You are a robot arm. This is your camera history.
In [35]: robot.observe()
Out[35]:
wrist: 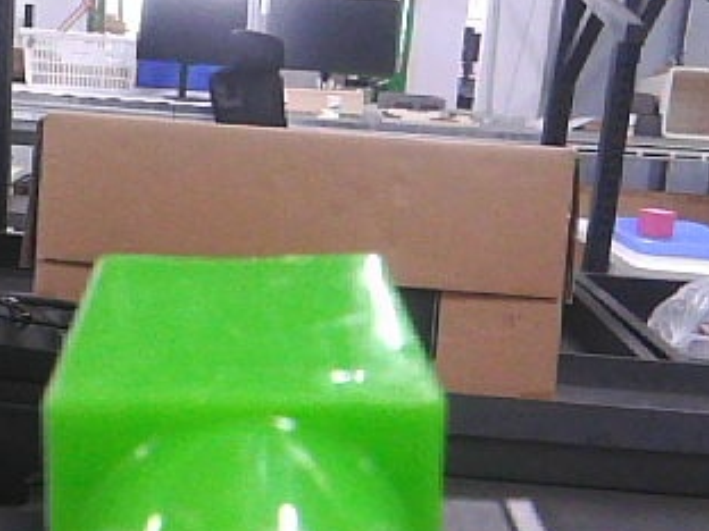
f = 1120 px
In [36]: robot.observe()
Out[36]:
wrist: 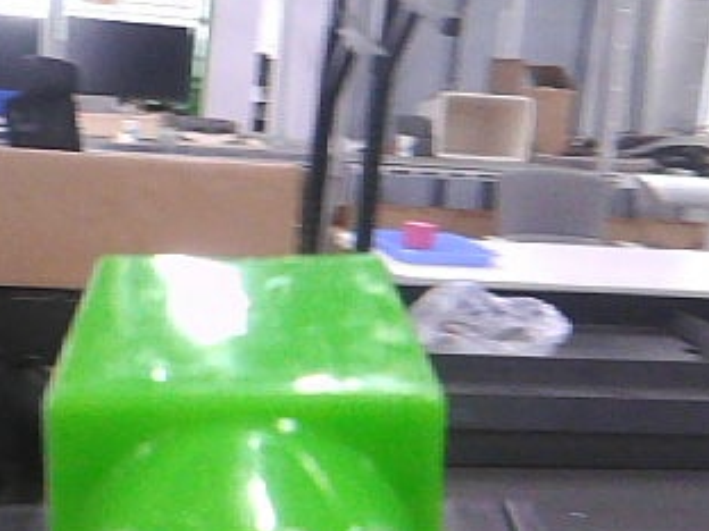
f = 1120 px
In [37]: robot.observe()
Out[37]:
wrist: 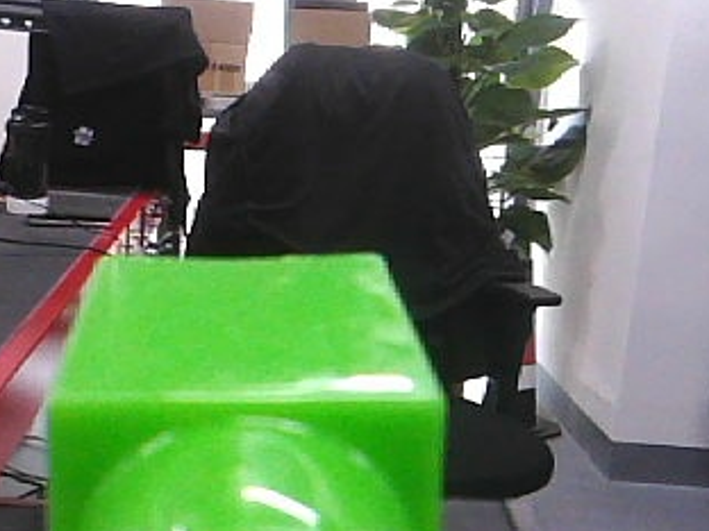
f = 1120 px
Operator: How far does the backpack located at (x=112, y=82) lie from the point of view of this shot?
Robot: 236.8 cm
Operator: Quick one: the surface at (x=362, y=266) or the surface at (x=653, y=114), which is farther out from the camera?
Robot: the surface at (x=653, y=114)
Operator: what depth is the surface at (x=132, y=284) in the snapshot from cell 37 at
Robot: 10.6 cm
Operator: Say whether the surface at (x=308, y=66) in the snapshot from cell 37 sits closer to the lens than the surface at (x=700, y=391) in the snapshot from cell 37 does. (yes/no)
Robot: yes
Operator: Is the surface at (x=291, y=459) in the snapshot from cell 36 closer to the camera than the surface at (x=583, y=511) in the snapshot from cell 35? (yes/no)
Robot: yes
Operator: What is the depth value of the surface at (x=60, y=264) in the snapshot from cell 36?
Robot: 95.0 cm
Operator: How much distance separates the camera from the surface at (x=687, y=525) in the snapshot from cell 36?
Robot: 103.3 cm
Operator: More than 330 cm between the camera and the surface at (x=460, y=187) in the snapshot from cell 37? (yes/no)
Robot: no
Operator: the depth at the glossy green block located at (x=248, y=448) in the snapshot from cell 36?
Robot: 8.7 cm
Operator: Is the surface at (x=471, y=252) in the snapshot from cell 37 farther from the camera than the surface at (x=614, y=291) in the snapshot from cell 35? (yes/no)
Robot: yes
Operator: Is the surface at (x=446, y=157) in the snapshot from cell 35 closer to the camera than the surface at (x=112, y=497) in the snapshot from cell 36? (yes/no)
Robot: no
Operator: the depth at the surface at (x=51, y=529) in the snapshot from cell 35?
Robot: 8.4 cm
